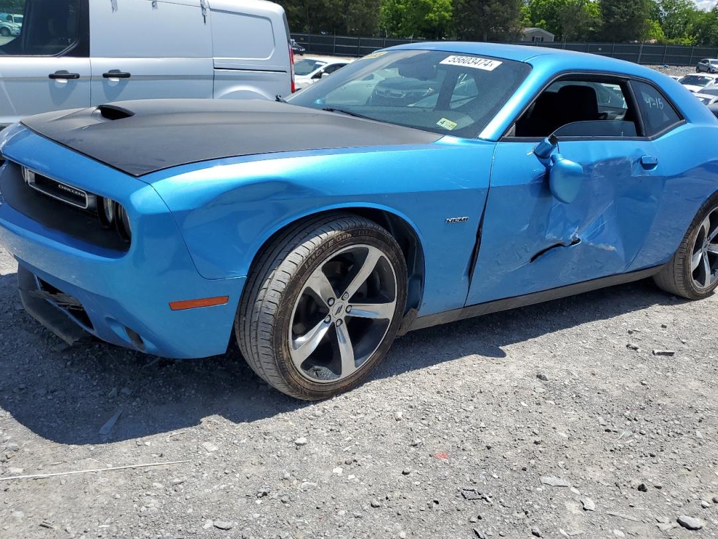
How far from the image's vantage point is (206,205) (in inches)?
91.5

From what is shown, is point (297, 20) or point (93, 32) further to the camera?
point (297, 20)

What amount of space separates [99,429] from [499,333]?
2162 mm

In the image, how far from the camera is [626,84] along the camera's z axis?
3.93 metres

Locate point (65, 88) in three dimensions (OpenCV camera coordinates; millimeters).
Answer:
(-2694, -1659, 6196)

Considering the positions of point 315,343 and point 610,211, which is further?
point 610,211

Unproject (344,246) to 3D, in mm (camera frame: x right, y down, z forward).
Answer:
(-58, -93, 2679)

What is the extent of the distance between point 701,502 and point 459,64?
2.35m

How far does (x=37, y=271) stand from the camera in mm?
2705

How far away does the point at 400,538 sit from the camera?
218cm

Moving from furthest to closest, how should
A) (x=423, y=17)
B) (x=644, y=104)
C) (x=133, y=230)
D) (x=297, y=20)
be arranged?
(x=423, y=17) → (x=297, y=20) → (x=644, y=104) → (x=133, y=230)

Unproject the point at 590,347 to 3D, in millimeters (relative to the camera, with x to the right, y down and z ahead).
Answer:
(1299, 436, 3784)

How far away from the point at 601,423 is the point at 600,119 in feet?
5.64

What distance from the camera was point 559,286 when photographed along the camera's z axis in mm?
3660

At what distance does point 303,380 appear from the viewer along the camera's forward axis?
276 cm

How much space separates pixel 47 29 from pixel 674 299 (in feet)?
19.0

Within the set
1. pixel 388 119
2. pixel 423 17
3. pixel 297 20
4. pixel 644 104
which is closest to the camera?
pixel 388 119

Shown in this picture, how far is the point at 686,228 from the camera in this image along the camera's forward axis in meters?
4.29

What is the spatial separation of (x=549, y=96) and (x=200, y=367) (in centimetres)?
226

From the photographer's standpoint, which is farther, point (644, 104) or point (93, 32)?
point (93, 32)

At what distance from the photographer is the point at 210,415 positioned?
273cm

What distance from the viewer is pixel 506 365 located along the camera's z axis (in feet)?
11.2

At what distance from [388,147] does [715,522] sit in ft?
6.21
